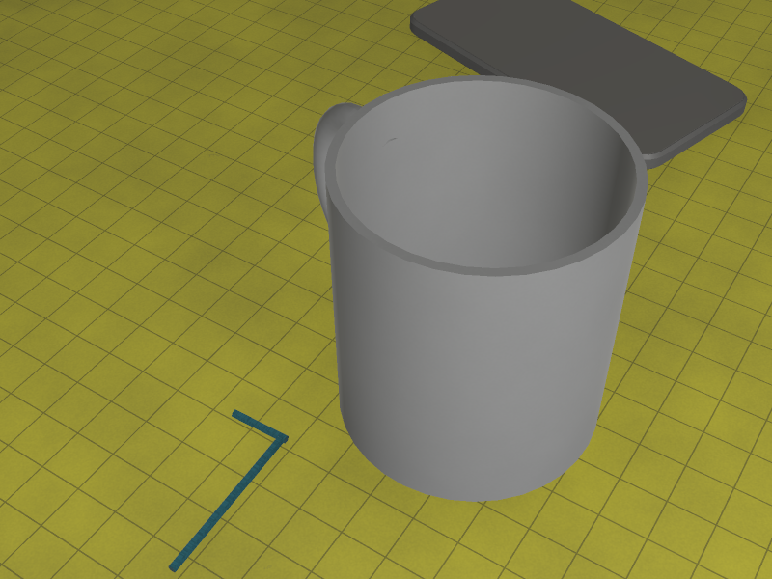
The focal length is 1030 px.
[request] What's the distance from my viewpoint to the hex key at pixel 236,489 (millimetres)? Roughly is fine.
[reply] Estimated at 325mm.
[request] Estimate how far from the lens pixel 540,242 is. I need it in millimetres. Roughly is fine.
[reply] Looks like 352mm.
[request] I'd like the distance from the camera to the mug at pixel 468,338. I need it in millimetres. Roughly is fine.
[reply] Depth: 271mm.
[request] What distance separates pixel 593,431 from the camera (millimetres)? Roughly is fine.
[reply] I'd estimate 343mm.
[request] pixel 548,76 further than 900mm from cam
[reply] No.
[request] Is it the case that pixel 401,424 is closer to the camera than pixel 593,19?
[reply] Yes.
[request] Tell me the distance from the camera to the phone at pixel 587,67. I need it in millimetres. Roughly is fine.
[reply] Close to 483mm.
